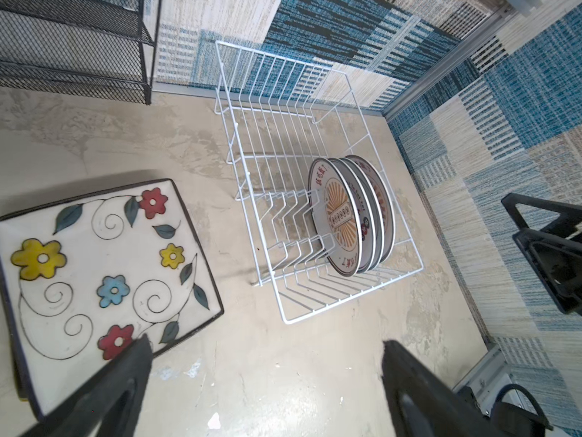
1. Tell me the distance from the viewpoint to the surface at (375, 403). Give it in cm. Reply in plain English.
It's about 48.9 centimeters away.
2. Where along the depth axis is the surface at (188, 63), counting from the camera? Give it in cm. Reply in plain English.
Depth: 47.1 centimeters.
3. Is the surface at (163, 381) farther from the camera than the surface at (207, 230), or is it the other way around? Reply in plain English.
The surface at (207, 230), I'd say.
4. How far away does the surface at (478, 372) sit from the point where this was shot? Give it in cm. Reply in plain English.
Depth: 68.3 centimeters.
